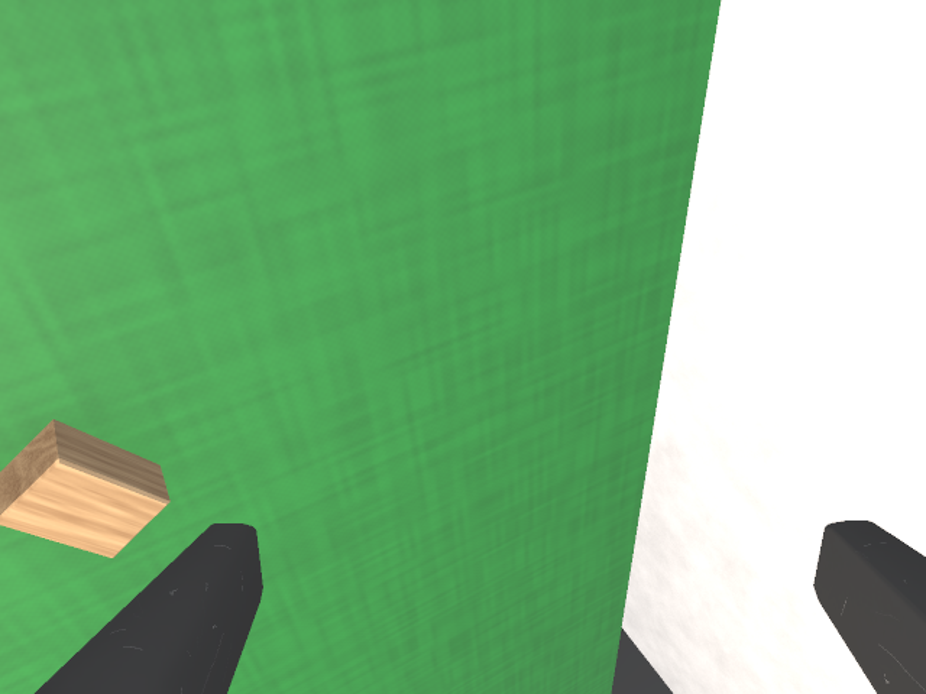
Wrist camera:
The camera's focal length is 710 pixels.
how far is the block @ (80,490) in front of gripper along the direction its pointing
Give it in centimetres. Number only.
9.0
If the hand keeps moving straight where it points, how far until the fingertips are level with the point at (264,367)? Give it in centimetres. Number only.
12.9
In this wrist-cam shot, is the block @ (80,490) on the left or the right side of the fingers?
left
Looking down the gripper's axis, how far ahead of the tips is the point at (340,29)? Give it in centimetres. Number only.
11.5
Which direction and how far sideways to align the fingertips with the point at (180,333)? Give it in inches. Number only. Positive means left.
3.6
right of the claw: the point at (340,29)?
no
